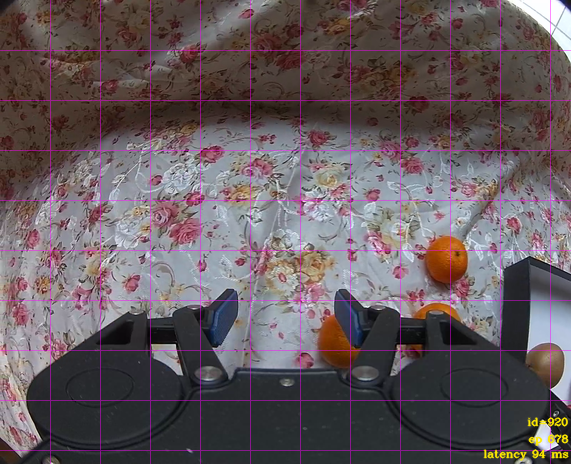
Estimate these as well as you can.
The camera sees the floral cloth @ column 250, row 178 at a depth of 24.3 cm.
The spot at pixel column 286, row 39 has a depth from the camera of 21.2 cm.
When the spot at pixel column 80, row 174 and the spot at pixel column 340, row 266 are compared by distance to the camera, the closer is the spot at pixel column 340, row 266.
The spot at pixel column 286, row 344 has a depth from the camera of 18.5 cm.
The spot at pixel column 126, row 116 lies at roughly 28.2 cm from the camera.
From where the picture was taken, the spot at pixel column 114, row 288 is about 18.9 cm away.
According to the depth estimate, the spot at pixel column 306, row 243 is 21.7 cm from the camera.
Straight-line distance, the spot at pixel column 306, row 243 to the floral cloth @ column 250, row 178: 8.1 cm.
